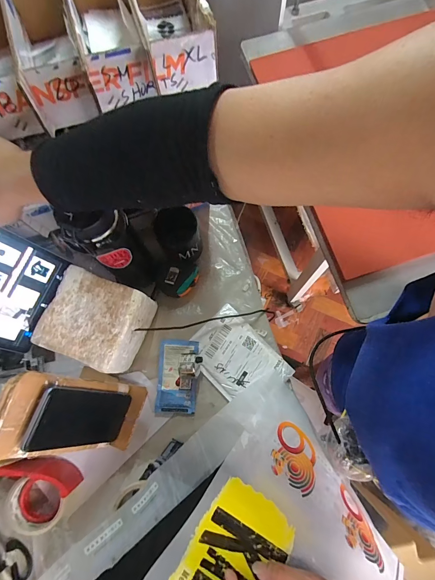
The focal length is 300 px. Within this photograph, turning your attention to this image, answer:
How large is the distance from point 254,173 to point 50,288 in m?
0.422

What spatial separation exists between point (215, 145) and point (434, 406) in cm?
28.7

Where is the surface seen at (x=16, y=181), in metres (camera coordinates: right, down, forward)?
(-0.214, -0.114, 0.336)

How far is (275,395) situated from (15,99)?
56.0 cm

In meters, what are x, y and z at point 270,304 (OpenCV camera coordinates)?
(0.249, 0.077, 1.374)

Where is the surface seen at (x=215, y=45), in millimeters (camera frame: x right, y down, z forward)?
(0, -294, 378)

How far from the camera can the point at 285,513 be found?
37.1 cm

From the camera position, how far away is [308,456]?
44.5 cm

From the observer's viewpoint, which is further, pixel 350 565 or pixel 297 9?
pixel 297 9

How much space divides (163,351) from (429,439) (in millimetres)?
440

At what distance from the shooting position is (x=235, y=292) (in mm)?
614

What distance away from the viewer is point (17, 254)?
18.58 inches

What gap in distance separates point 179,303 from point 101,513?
1.284 ft

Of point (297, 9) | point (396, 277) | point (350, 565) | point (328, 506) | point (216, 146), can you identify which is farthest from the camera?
point (297, 9)

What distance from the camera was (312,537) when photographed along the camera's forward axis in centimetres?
36.1

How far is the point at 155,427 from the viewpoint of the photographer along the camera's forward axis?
0.551m

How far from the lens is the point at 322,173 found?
19.8 cm

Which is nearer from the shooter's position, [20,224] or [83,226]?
[83,226]

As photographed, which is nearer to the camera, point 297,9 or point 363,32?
point 363,32

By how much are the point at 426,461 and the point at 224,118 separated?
371 millimetres

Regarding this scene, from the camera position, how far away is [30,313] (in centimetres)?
49.4

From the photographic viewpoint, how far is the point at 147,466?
53.5 cm

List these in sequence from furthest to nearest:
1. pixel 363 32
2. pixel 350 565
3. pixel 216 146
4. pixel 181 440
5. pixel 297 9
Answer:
pixel 297 9 > pixel 363 32 > pixel 181 440 > pixel 350 565 > pixel 216 146
